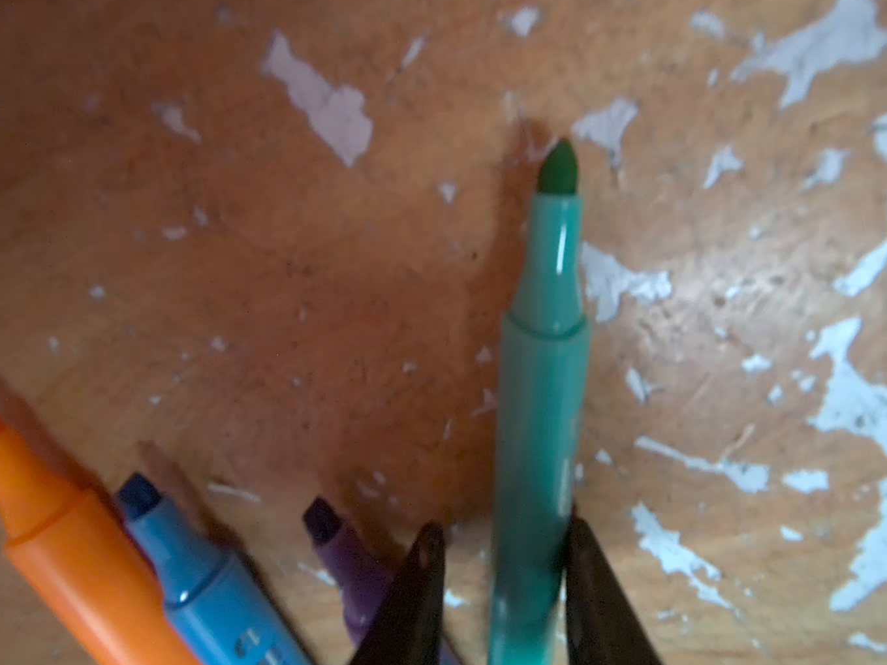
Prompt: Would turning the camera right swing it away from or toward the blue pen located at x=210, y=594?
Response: Away from.

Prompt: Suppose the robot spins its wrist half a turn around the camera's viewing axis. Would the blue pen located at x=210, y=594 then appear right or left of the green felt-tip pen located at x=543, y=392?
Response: Right.

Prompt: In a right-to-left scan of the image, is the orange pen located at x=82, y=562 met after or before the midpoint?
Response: After.

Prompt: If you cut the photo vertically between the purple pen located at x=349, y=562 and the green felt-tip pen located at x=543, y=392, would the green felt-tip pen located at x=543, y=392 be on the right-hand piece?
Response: Yes.

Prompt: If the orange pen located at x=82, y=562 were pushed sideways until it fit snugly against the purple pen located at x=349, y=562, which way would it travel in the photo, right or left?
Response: Right.

